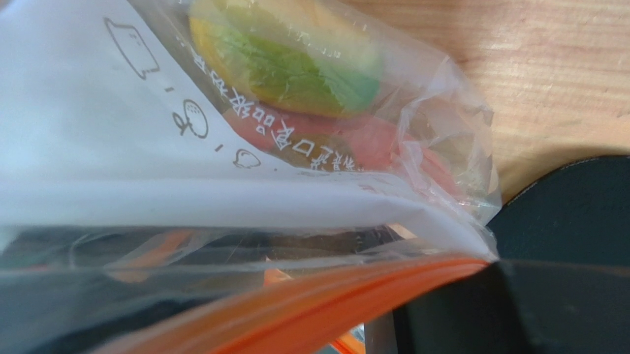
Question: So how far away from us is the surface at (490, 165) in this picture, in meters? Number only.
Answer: 0.202

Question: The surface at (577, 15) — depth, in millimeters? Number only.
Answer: 152

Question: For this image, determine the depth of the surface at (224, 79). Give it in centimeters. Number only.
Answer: 17.8

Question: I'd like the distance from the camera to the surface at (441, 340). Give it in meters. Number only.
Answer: 0.030

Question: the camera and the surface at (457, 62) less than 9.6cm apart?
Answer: no

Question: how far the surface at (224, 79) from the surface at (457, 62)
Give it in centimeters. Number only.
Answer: 13.3

